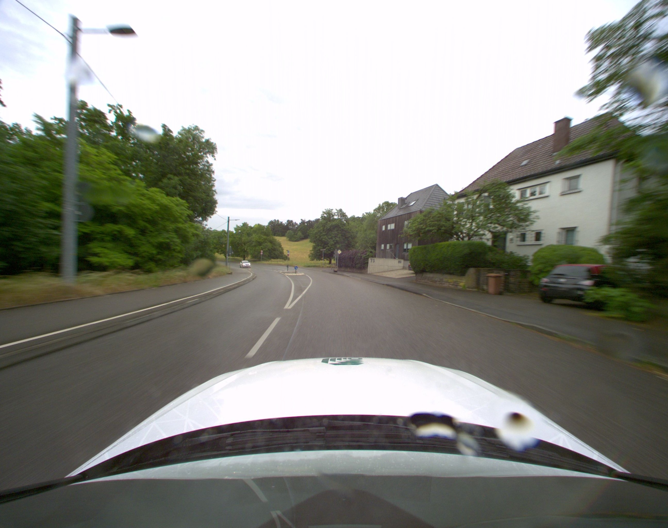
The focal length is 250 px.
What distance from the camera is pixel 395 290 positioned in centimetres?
1406

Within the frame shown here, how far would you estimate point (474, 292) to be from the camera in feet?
37.8

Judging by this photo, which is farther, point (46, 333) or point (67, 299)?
point (67, 299)

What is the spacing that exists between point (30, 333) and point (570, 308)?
43.7 ft

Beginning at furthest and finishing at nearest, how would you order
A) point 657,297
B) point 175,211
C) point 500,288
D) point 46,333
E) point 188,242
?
point 188,242 > point 175,211 > point 500,288 > point 657,297 > point 46,333

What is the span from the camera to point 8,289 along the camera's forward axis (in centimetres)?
639

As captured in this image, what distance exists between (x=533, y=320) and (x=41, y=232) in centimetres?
1610

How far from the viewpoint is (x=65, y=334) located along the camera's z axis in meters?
4.73

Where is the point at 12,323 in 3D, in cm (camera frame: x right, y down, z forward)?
(-669, 125, 514)

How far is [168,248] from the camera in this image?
659 inches

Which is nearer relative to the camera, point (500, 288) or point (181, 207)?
point (500, 288)

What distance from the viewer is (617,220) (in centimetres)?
613

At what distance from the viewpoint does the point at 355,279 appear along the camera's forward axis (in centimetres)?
2319

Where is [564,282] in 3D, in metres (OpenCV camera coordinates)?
(7.55, 0.67, 8.37)

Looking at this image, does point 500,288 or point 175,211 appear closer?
point 500,288

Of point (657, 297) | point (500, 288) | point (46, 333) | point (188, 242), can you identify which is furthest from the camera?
point (188, 242)

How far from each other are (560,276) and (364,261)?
2150 centimetres

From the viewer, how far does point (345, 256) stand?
35.3 metres

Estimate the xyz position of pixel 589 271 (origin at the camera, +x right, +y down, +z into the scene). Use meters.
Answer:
(7.95, 0.29, 7.93)

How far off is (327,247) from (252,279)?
33133mm

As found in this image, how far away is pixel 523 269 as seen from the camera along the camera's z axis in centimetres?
1212

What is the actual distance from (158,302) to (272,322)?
475 centimetres

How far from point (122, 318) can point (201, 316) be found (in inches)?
69.7
